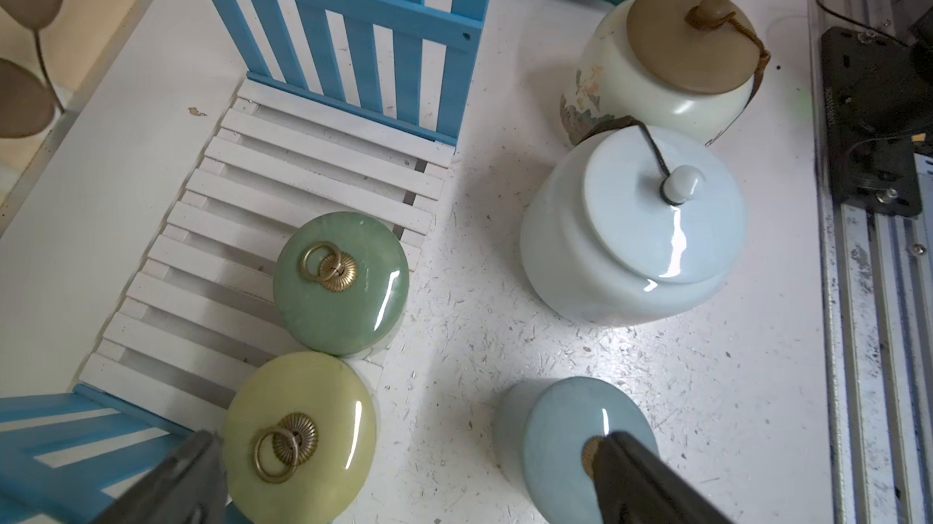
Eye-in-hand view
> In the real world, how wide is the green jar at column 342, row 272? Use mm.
approx. 75 millimetres
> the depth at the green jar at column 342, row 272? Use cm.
approx. 21.6 centimetres
